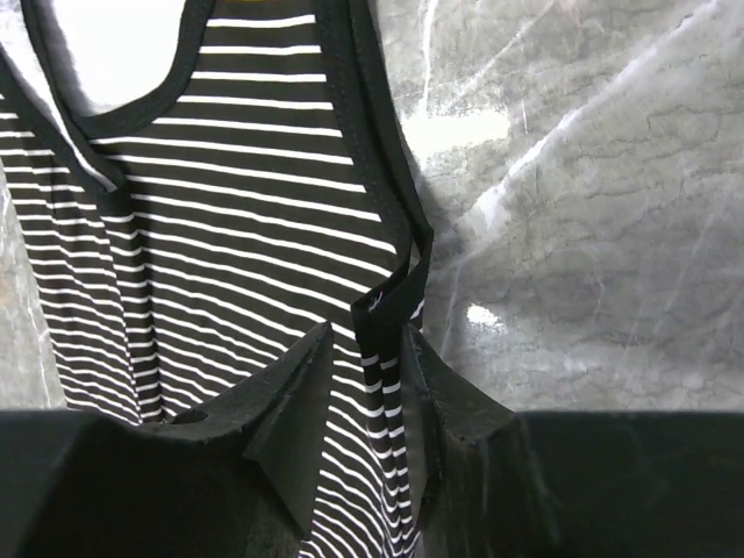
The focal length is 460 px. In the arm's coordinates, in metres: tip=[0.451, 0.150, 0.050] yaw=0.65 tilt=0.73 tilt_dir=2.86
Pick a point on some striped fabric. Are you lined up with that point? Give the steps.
Striped fabric: at (249, 241)
Spot straight below the gripper: (364, 333)
Error right in the picture ~ -0.080 m
Error up in the picture ~ 0.016 m
Picture right, in the arm's axes = (cos(yaw), sin(yaw)) = (cos(0.65), sin(0.65)) = (0.796, 0.605)
Picture up, in the arm's axes = (-sin(yaw), cos(yaw)) = (-0.605, 0.796)
Move = error right * picture right + error up * picture up = -0.080 * (0.796, 0.605) + 0.016 * (-0.605, 0.796) = (-0.073, -0.036) m
New position = tip + move = (0.451, 0.150) + (-0.073, -0.036) = (0.378, 0.114) m
Distance to move = sqrt((-0.073)**2 + (-0.036)**2) = 0.081 m
Lined up (within 0.02 m)? 0.081 >= 0.02, so no
